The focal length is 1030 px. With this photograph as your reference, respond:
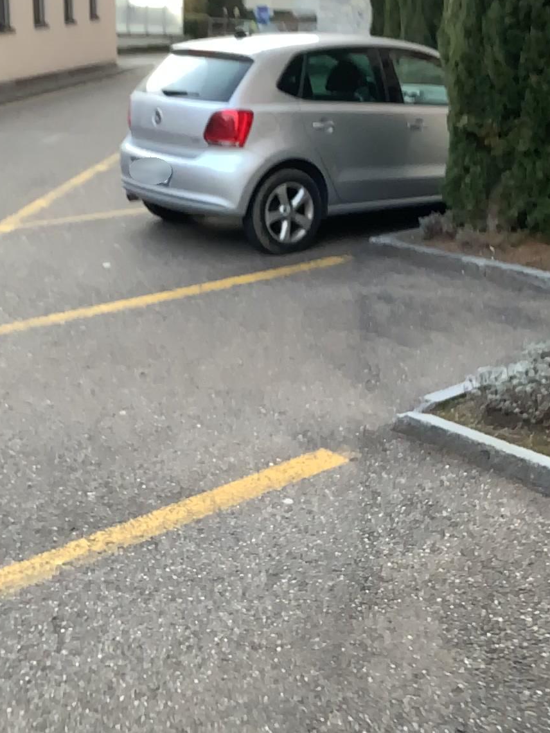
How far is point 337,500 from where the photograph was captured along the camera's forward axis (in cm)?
346

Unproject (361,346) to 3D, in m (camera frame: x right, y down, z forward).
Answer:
(0.41, -0.09, 4.90)

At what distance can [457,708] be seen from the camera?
2459 mm

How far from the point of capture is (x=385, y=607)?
286cm

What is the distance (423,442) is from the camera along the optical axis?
3884mm

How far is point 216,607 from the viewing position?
286 cm

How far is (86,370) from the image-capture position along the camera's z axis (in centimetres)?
457

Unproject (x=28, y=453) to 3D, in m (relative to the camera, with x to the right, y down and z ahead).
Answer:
(-0.90, 0.31, 3.75)

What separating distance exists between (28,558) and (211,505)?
0.66 m

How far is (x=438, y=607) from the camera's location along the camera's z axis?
9.39 feet

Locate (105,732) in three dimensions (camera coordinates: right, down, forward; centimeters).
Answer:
(-38, 82, 236)

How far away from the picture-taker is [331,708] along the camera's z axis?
2.46 metres

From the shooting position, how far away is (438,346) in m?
4.89
